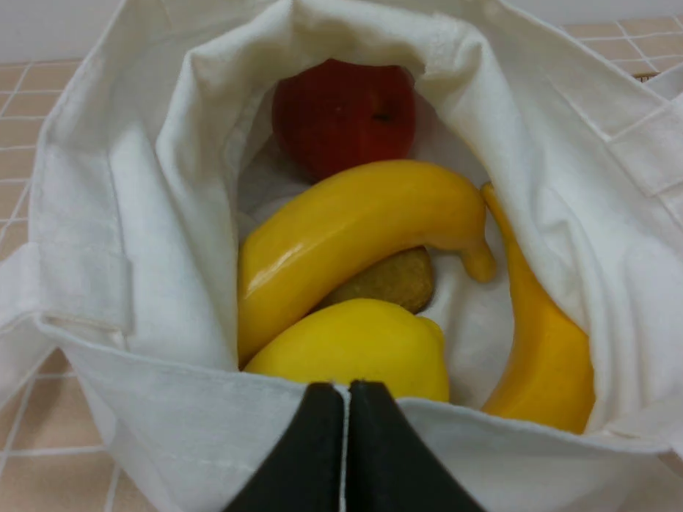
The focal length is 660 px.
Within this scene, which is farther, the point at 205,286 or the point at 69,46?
the point at 69,46

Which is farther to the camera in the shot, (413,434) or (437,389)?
(437,389)

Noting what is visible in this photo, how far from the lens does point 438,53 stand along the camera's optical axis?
9.75 inches

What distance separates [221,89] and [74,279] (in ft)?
0.322

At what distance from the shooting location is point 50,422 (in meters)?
0.311

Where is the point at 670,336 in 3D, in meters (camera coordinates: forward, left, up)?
(0.215, -0.106, -0.026)

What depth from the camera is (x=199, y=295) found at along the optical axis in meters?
0.192

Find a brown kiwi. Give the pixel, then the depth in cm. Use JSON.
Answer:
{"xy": [391, 280], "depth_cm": 29.1}

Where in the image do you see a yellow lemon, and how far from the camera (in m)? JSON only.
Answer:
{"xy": [358, 346], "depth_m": 0.224}

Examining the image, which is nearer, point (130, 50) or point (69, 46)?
point (130, 50)

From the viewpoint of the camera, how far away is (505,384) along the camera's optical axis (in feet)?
0.856

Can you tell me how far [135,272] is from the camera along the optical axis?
189 millimetres

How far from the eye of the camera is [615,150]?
0.243 metres

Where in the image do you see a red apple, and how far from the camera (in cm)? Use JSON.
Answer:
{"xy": [343, 112], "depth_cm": 30.8}

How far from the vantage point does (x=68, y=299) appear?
173mm

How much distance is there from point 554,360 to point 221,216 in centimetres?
13.3

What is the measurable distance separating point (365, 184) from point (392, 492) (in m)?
0.200

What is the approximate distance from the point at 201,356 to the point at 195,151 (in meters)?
0.082

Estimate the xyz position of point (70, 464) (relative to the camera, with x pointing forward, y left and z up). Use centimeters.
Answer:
(29.4, 12.1, -9.3)

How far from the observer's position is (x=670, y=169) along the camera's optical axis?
9.14 inches
